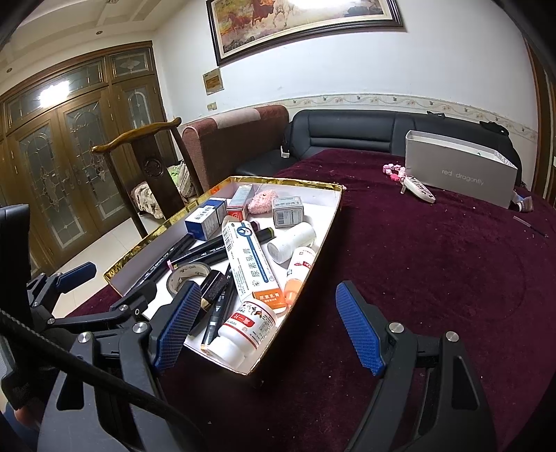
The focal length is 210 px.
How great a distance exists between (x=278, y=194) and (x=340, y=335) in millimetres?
274

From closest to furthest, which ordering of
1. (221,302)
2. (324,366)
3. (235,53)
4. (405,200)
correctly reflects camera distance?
1. (324,366)
2. (221,302)
3. (405,200)
4. (235,53)

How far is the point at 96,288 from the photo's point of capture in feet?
4.614

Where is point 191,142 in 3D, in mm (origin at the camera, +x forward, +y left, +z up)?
(1177, 459, 526)

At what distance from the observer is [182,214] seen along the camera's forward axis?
32.6 cm

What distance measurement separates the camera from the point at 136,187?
94.09 inches

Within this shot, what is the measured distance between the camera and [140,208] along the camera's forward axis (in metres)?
2.278

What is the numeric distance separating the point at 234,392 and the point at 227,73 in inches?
97.71

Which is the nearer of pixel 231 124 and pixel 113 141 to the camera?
pixel 113 141

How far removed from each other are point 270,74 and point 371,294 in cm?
204.1

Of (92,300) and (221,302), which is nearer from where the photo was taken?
(221,302)

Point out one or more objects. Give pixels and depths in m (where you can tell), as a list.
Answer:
- grey shoebox (462, 174)
- long white ointment carton (250, 267): 0.225 m
- pink beaded keychain (394, 171)
- shallow gold-rimmed box (333, 209)

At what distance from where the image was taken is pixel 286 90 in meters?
1.623

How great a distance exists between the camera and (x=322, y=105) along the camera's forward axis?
1.527 meters

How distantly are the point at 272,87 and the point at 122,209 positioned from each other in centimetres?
246.0

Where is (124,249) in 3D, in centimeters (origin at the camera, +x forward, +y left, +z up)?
(185.7, 147.8, -21.7)

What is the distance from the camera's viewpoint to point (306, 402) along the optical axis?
0.394 ft

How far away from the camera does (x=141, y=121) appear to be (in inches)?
94.45
